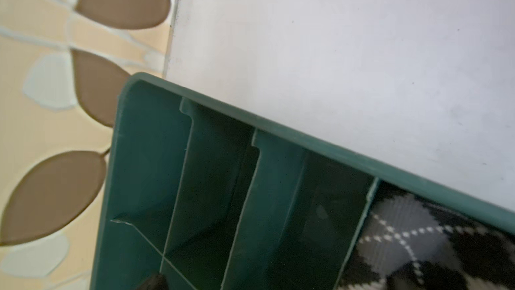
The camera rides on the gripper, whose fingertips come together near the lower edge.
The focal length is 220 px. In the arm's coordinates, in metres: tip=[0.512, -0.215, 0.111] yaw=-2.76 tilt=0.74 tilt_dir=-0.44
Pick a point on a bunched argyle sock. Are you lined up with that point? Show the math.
Bunched argyle sock: pixel (424, 254)
Spot straight below the gripper: (337, 236)
Error right in the image ≈ 0.053 m
Error up in the image ≈ 0.016 m (measured in the arm's xy plane; from this camera angle, the point appears below the landing spot)
Image right, in the arm's axes = (cos(yaw), sin(yaw)) = (cos(-2.76), sin(-2.76)) = (-0.928, -0.372)
Image up, in the arm's axes = (-sin(yaw), cos(yaw)) = (0.372, -0.928)
Move = error right × image right + error up × image up = 0.053 × (-0.928, -0.372) + 0.016 × (0.372, -0.928) = (-0.043, -0.035) m
Goal = tip + move = (0.512, -0.215) + (-0.043, -0.035) = (0.469, -0.250) m
Length of the move = √((-0.043)² + (-0.035)²) = 0.055 m
Lined up (within 0.02 m)? 0.055 ≥ 0.02, so no
